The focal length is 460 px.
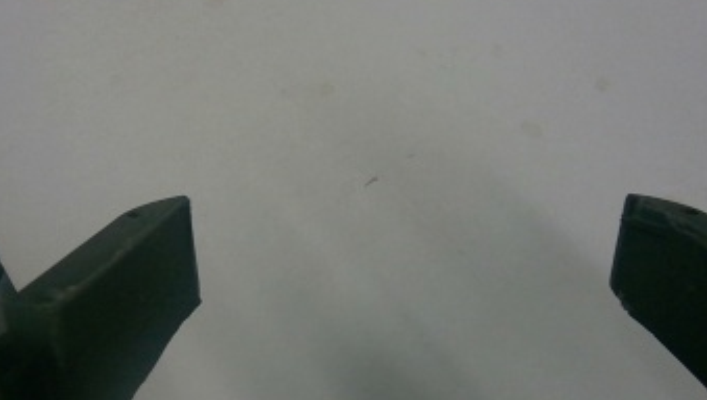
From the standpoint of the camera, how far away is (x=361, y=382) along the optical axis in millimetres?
141

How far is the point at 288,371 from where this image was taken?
143 mm

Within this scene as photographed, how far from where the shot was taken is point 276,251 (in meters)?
0.163

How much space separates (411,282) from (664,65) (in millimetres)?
150

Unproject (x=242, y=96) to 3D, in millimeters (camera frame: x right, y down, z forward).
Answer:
(-47, -44, 194)

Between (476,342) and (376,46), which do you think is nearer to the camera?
(476,342)

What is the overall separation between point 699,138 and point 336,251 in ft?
0.496

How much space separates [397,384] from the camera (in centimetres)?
14.0

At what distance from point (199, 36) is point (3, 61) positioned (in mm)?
90

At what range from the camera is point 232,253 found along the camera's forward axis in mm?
163

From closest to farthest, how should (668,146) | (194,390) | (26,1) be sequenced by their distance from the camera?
1. (194,390)
2. (668,146)
3. (26,1)

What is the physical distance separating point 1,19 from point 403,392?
25.2 centimetres

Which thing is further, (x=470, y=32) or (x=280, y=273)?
(x=470, y=32)

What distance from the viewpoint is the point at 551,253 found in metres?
0.159

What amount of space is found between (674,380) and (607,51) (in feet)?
0.448

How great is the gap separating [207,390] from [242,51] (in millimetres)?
142

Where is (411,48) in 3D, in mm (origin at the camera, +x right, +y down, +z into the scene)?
(26, -68, 202)

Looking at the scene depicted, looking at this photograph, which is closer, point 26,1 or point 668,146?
point 668,146

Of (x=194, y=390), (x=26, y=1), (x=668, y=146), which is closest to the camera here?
(x=194, y=390)

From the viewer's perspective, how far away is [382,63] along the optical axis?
19.9 centimetres

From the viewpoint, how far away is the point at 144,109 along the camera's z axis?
0.193 metres

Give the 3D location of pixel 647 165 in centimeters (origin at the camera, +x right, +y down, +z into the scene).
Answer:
(11.4, -1.3, 17.2)

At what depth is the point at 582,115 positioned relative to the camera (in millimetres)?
183
